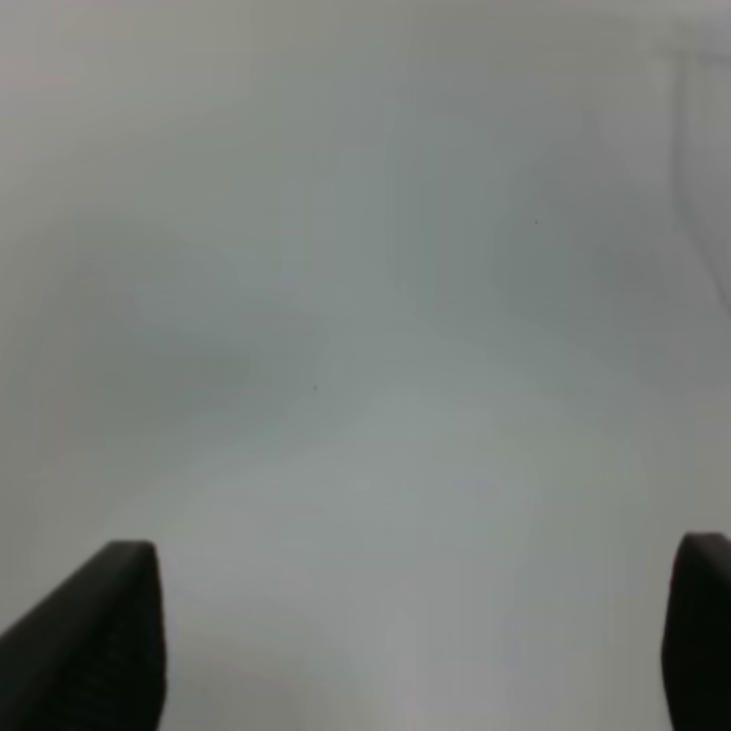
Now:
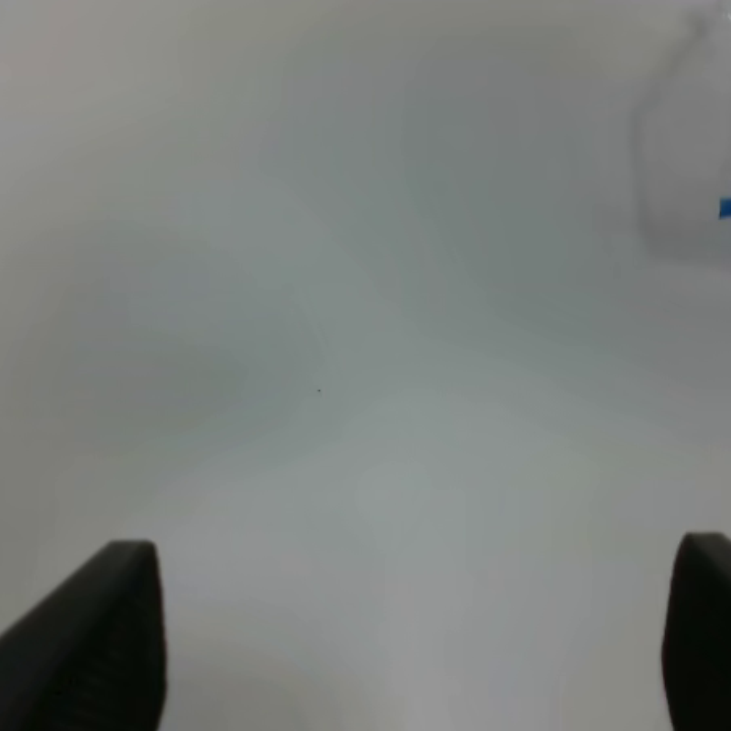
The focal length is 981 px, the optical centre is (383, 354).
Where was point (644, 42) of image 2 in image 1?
[661, 58]
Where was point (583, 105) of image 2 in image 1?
[597, 118]
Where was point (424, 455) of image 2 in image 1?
[426, 459]
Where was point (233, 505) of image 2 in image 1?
[234, 501]
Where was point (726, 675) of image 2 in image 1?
on the gripper
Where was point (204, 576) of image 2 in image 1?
[202, 571]
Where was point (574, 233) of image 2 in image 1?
[584, 245]
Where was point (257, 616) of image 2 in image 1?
[254, 613]
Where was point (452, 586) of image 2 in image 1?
[448, 591]
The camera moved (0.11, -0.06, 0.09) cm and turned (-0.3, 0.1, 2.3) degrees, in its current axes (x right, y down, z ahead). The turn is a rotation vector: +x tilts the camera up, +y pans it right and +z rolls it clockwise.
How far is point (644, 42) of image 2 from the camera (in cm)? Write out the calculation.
Same point in image 1: (661, 58)
Lens distortion: small
With the camera's turn undone = (661, 58) rotated by (0.3, -0.1, -2.3) degrees = (647, 42)
Parallax in x = 647 - 644 = 3 px, too small to triangulate
Depth by eye: about 40.6 cm
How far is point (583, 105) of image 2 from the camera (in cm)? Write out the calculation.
Same point in image 1: (597, 118)
Lens distortion: small
With the camera's turn undone = (597, 118) rotated by (0.3, -0.1, -2.3) degrees = (586, 104)
Parallax in x = 586 - 583 = 3 px, too small to triangulate
Depth by eye: about 38.3 cm
